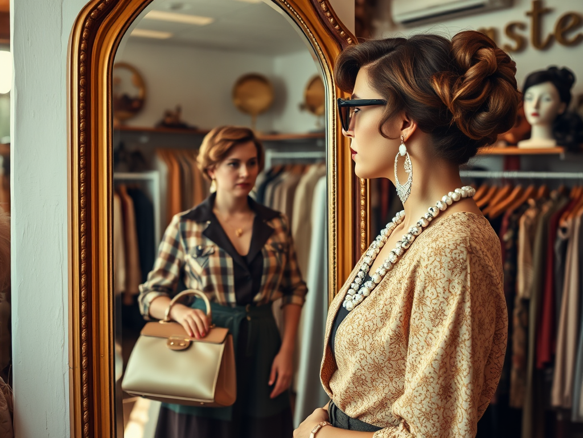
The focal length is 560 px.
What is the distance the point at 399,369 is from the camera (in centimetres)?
94

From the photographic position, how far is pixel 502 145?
2461mm

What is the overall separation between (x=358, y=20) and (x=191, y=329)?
1.90 metres

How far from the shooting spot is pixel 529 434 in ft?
7.27

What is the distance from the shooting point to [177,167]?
220 cm

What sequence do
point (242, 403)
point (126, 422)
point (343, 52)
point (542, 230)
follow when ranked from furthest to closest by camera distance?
1. point (542, 230)
2. point (242, 403)
3. point (126, 422)
4. point (343, 52)

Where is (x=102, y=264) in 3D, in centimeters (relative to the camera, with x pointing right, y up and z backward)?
(-41, -10, -121)

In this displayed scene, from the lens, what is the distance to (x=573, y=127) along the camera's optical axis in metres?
2.23

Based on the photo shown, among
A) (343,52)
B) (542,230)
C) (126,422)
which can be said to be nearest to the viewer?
(343,52)

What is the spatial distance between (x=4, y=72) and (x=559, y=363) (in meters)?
2.08

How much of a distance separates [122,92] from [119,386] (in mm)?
968

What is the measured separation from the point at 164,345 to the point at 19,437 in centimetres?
38

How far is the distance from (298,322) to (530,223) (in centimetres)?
109

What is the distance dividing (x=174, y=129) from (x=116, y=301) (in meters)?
1.11

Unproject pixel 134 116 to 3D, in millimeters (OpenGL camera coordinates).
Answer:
(-612, 399, -2170)

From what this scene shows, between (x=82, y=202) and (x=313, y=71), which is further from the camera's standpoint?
(x=313, y=71)

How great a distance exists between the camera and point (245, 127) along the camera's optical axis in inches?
71.6

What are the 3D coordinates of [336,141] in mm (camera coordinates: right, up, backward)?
(119, 203, -1473)

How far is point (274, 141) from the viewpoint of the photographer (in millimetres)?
2309

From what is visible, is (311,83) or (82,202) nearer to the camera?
(82,202)

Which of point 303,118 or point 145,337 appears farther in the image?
point 303,118

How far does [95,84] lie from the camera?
1.19 meters

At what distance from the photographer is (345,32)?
143 centimetres
